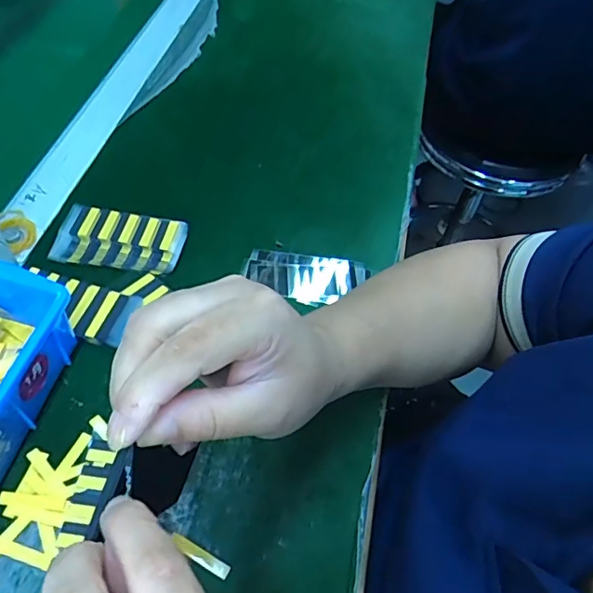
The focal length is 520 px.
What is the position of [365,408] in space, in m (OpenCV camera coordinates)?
(0.049, 0.079, 0.367)

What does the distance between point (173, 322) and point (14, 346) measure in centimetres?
21.9

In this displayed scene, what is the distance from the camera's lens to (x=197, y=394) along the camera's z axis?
0.662 ft

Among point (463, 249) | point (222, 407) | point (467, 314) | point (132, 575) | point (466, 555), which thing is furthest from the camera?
point (463, 249)

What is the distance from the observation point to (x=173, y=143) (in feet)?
1.690

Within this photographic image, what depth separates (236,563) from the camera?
11.99 inches

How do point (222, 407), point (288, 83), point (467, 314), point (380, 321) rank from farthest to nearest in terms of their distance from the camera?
point (288, 83) → point (467, 314) → point (380, 321) → point (222, 407)

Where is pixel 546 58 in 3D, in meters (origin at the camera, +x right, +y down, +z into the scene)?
(0.393, -0.374, 0.817)

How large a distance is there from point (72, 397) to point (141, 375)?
20.1 centimetres

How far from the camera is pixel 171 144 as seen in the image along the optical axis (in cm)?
51.4

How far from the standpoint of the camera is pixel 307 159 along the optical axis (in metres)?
0.529

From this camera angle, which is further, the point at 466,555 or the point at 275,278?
the point at 275,278

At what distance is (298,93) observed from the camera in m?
0.569

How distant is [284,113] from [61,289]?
0.318 metres

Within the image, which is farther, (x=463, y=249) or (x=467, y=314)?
(x=463, y=249)

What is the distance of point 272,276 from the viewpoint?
427mm

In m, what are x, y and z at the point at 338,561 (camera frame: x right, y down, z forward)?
(0.025, 0.157, 0.308)

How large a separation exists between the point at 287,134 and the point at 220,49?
0.181 metres

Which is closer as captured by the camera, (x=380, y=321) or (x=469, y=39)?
(x=380, y=321)

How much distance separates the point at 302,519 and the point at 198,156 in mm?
349

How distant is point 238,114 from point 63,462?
0.366 metres

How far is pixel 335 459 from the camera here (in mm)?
342

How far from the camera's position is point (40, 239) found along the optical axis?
423 millimetres
